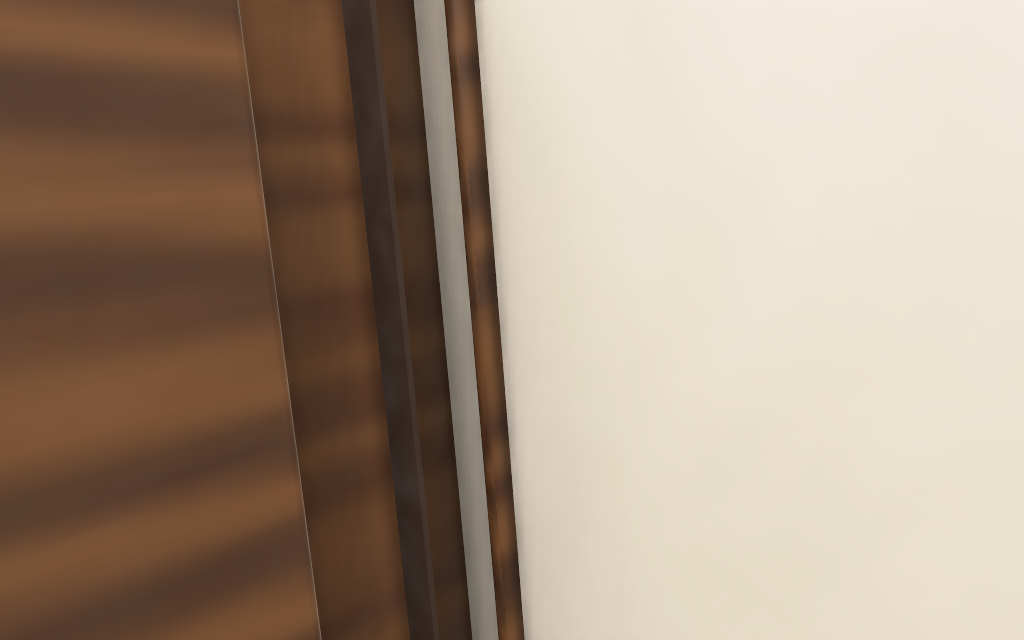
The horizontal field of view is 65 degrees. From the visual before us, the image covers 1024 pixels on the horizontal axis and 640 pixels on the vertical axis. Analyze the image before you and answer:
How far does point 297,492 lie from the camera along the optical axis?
294 millimetres

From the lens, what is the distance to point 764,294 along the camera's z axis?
28.1 centimetres

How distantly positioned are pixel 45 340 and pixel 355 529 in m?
0.173

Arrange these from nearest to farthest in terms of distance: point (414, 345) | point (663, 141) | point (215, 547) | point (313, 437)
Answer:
point (215, 547) → point (663, 141) → point (313, 437) → point (414, 345)

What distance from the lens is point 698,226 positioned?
0.960 feet

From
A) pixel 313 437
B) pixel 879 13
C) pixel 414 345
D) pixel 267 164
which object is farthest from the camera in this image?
pixel 414 345

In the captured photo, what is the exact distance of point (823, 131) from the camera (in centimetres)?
25.7

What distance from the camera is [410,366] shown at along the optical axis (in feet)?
1.097

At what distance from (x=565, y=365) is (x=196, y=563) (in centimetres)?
16.3

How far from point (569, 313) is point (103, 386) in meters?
0.179

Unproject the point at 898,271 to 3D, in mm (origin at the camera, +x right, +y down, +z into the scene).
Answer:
(120, -15, 250)

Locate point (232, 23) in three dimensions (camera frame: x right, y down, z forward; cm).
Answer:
(-9.1, -9.7, 26.2)

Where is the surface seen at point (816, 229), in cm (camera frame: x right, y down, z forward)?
(10.0, -3.0, 26.4)

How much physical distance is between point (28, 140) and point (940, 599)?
0.308m

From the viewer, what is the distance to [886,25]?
23.9 centimetres

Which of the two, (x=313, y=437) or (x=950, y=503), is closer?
(x=950, y=503)

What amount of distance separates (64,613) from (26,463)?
1.86 inches

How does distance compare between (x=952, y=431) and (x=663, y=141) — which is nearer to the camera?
(x=952, y=431)

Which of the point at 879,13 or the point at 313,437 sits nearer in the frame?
the point at 879,13

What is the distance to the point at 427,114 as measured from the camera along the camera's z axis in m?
0.375

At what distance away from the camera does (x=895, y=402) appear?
258mm

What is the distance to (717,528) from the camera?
0.312 m

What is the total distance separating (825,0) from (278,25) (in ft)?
0.663
